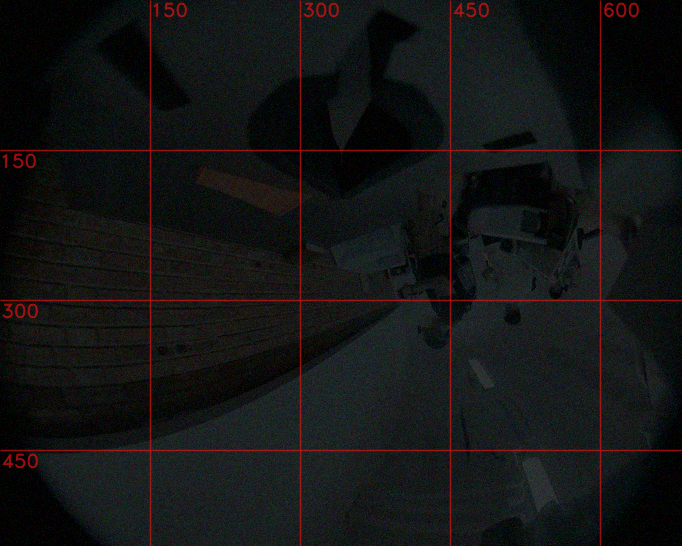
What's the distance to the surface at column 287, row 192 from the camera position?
~36.3 cm
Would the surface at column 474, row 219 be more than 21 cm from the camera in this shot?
no
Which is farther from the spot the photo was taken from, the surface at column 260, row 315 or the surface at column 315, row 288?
the surface at column 315, row 288
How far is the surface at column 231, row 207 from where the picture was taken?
~44.8 cm
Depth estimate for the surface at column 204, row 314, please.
~50.0 cm
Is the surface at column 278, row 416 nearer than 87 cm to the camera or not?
yes
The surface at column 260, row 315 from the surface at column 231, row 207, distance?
~50.4 cm
